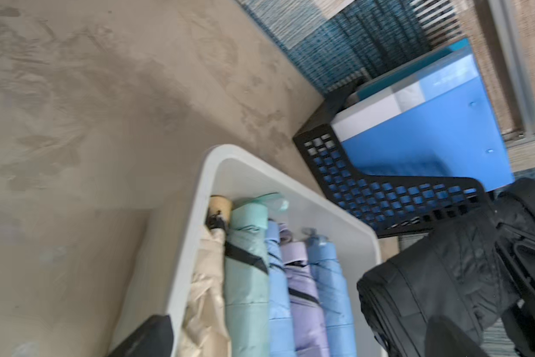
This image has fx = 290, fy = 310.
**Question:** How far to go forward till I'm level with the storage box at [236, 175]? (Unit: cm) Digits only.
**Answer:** 17.7

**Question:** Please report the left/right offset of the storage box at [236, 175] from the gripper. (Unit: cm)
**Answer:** 6.2 to the left

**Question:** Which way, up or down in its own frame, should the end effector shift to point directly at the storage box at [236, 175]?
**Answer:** down

